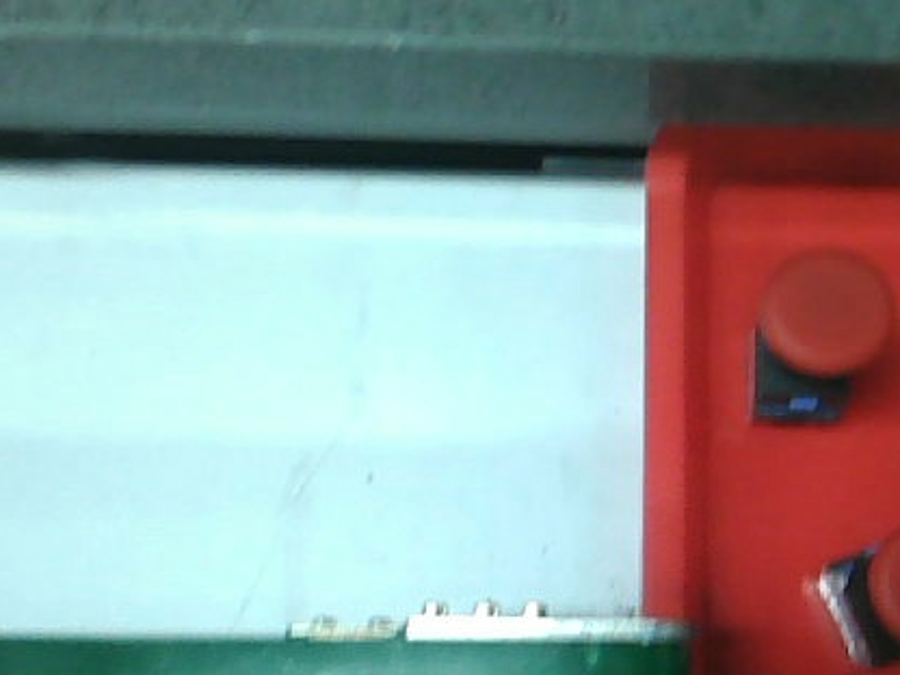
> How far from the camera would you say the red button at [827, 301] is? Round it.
About 12 inches
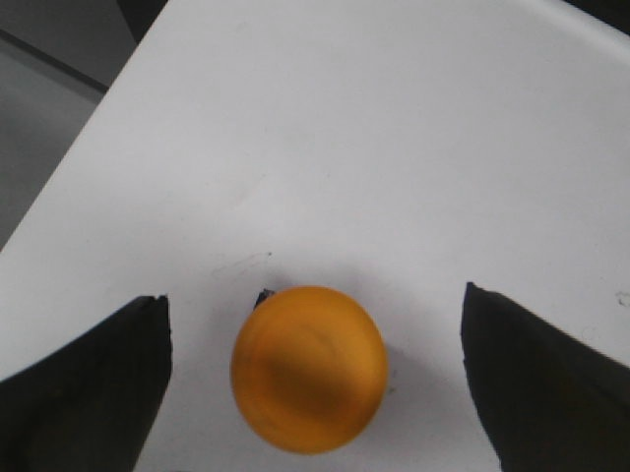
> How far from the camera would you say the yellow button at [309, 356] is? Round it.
About 5 inches
